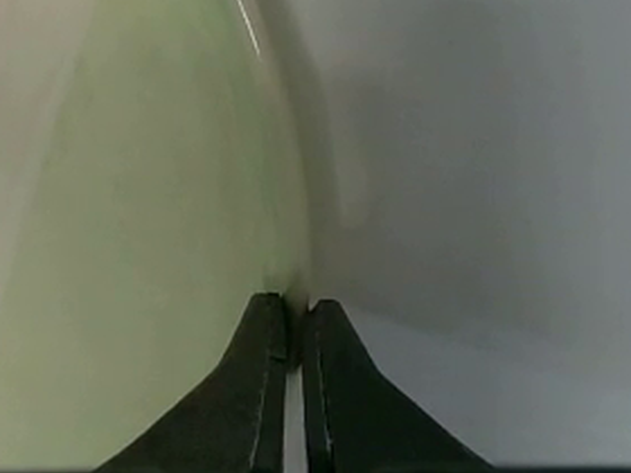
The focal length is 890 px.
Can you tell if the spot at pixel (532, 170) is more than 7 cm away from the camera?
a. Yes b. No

a.

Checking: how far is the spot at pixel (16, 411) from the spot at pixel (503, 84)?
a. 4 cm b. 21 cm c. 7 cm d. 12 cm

d.

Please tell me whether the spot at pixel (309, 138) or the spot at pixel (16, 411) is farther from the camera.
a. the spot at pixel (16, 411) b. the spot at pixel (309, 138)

a.

